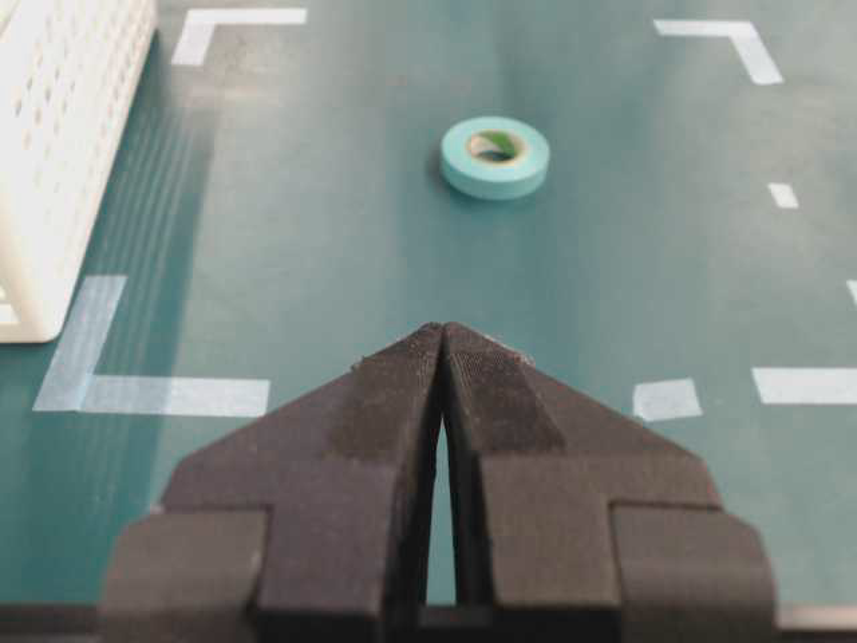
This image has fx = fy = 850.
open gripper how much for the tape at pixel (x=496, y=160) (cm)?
My estimate is 5.2 centimetres.

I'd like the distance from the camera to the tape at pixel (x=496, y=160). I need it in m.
Somewhere near 0.430 metres.

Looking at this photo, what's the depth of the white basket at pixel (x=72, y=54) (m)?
Approximately 0.351 metres.

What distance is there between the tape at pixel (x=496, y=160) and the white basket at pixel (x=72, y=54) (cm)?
Looks like 20.1 centimetres.

